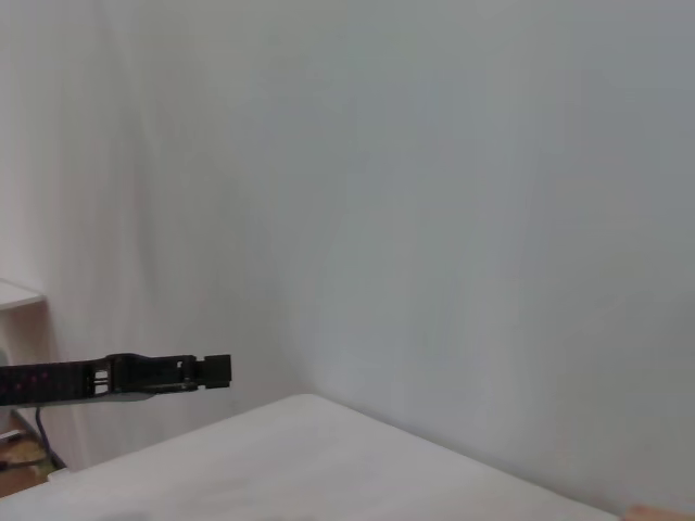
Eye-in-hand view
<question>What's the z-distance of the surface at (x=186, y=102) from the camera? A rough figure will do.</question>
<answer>88 centimetres</answer>
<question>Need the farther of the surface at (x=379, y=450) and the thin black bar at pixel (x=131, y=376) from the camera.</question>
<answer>the surface at (x=379, y=450)</answer>
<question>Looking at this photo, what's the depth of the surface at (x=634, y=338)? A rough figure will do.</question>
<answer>47 centimetres</answer>
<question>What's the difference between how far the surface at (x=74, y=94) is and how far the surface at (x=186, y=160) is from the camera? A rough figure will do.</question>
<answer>24 centimetres</answer>
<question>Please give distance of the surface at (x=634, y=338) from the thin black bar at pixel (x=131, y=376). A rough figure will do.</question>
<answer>34 centimetres</answer>
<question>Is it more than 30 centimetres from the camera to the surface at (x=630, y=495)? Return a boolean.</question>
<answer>true</answer>
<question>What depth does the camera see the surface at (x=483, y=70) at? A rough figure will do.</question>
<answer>52 centimetres</answer>
